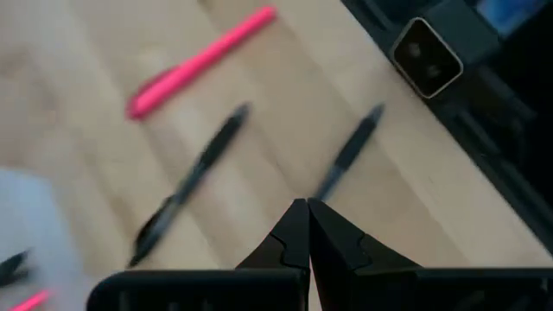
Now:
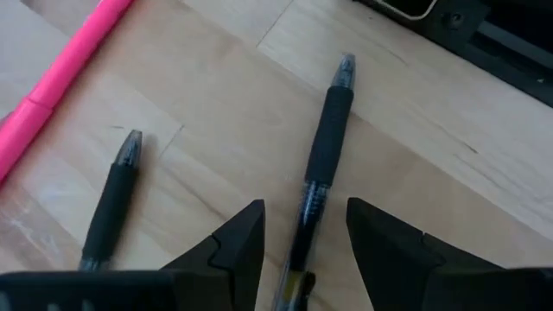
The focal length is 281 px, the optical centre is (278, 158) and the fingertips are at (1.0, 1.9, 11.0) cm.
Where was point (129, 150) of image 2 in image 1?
[239, 112]
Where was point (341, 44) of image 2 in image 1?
[379, 94]
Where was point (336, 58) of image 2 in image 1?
[373, 101]
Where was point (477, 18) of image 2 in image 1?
[461, 108]
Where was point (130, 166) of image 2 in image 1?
[239, 120]
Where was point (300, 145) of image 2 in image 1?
[335, 145]
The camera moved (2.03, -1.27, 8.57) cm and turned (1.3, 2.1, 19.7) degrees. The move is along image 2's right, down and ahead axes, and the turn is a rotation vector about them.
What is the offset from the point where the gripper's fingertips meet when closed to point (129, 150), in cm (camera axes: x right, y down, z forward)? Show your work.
Match in image 1: (239, 112)
Lens distortion: small
Without the rotation = (239, 112) rotated by (-1.3, -2.1, -19.7) degrees = (217, 136)
Parallax in x = 217 − 129 = 88 px
Pixels from centre = 217 − 278 = -61 px
Depth = (focal length × move right − pixels from centre × move ahead) ÷ parallax = (281 × 2.03 − (-61) × 8.57) ÷ 88 = (570.43 − (-522.77)) ÷ 88 = 1093.2 ÷ 88 = 12.4 cm
Right of the camera = (x − centre x) × depth ÷ focal length = (129 − 278) × 12.4 ÷ 281 = -6.6 cm
Down from the camera = (y − centre y) × depth ÷ focal length = (150 − 158) × 12.4 ÷ 281 = -0.4 cm
From the fingertips = (right, down, depth) − fingertips = (-6.6, -0.4, 12.4) − (1.0, 1.9, 11.0) = (-7.6, -2.3, 1.4) cm
Would closing now pinch that exact spot? no
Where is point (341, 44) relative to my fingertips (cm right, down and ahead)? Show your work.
Match in image 1: (379, 94)
Lens distortion: small
Without the rotation = (379, 94) rotated by (-1.3, -2.1, -19.7) degrees = (341, 73)
Parallax in y = 73 − 44 = 29 px
Pixels from centre = 73 − 158 = -85 px
Depth = (focal length × move down − pixels from centre × move ahead) ÷ parallax = (281 × (-1.27) − (-85) × 8.57) ÷ 29 = (-356.87 − (-728.45)) ÷ 29 = 371.58 ÷ 29 = 12.8 cm
Right of the camera = (x − centre x) × depth ÷ focal length = (341 − 278) × 12.8 ÷ 281 = 2.9 cm
Down from the camera = (y − centre y) × depth ÷ focal length = (44 − 158) × 12.8 ÷ 281 = -5.2 cm
From the fingertips = (right, down, depth) − fingertips = (2.9, -5.2, 12.8) − (1.0, 1.9, 11.0) = (1.9, -7.1, 1.8) cm
Would closing now pinch that exact spot? no
